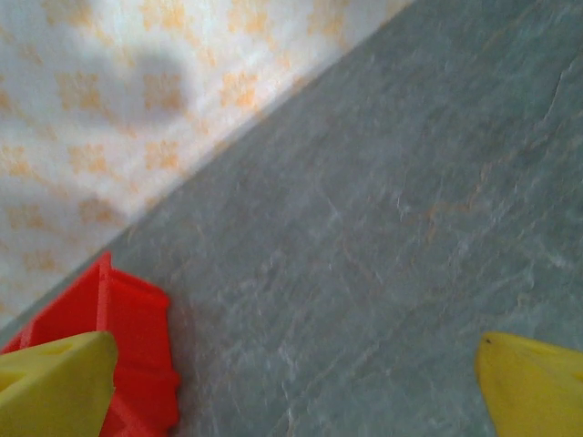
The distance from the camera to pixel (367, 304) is 25.2 centimeters.
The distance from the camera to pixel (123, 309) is 31.6 centimeters.
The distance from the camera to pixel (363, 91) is 37.7 centimeters.
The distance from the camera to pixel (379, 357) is 22.9 centimeters.
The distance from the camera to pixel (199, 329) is 33.4 centimeters.
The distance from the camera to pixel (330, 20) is 43.4 centimeters.
